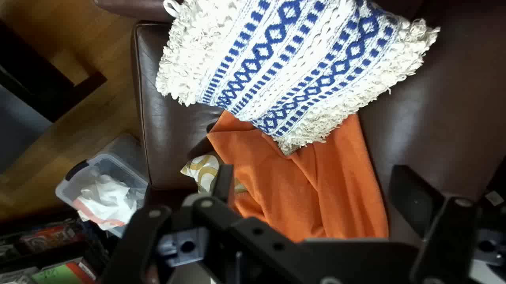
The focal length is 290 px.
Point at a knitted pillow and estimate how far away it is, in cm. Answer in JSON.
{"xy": [289, 61], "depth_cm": 54.3}
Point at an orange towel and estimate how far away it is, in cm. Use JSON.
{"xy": [313, 194], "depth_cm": 77.1}
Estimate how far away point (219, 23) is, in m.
0.506
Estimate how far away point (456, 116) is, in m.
0.604
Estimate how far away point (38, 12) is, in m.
1.113
